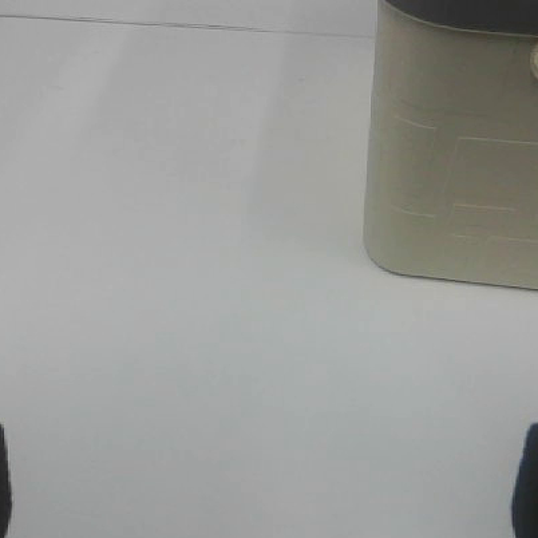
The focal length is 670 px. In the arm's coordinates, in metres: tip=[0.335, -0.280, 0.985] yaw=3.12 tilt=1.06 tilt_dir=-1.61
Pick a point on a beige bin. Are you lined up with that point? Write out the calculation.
Beige bin: pixel (531, 173)
Where the gripper would land, going straight down: below the picture
Offset right in the picture ≈ 0.158 m
Offset up in the picture ≈ 0.239 m
Picture right, in the arm's axes = (cos(yaw), sin(yaw)) = (cos(3.12), sin(3.12)) = (-1.000, 0.022)
Picture up, in the arm's axes = (-sin(yaw), cos(yaw)) = (-0.022, -1.000)
Move = offset right × picture right + offset up × picture up = 0.158 × (-1.000, 0.022) + 0.239 × (-0.022, -1.000) = (-0.163, -0.236) m
New position = tip + move = (0.335, -0.280) + (-0.163, -0.236) = (0.172, -0.516) m
Distance to move = √((-0.163)² + (-0.236)²) = 0.287 m
Lined up (within 0.02 m)? 0.287 ≥ 0.02, so no
